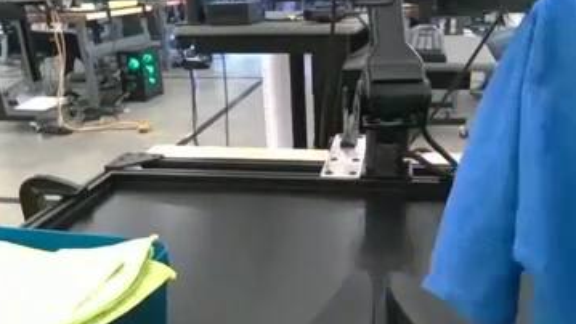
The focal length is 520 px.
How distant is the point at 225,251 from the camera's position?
0.53 metres

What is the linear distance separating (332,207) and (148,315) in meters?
0.29

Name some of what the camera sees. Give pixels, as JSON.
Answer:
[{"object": "towel", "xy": [570, 188]}]

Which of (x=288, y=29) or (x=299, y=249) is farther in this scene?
(x=288, y=29)

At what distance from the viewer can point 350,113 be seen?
2.249 ft

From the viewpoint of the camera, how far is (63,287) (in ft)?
1.09

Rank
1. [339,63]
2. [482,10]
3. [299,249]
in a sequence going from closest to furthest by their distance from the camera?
[482,10] < [299,249] < [339,63]

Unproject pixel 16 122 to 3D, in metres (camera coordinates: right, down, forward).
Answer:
(-2.170, -0.305, 4.408)

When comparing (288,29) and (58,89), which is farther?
(58,89)

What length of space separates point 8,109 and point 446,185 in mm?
4512

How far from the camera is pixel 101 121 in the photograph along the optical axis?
4397 millimetres

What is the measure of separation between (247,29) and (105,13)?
11.418 feet

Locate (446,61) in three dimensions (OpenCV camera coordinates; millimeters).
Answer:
(378, -236, 1226)

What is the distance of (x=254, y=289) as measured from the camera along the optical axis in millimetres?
457

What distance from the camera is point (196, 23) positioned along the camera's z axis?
4.606ft

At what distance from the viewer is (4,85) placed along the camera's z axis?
4.77 meters

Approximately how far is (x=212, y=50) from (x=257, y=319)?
3.427ft

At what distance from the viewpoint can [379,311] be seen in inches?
16.24
